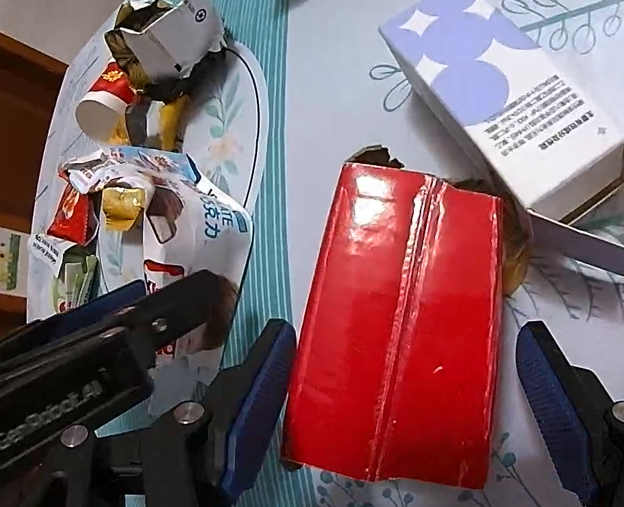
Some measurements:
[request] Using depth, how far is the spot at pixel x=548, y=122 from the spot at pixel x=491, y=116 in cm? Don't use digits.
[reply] Two centimetres
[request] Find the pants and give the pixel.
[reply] Not in frame
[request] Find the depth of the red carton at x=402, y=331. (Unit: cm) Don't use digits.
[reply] Eleven centimetres
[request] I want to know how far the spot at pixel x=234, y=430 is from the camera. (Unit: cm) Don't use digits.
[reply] Eight centimetres
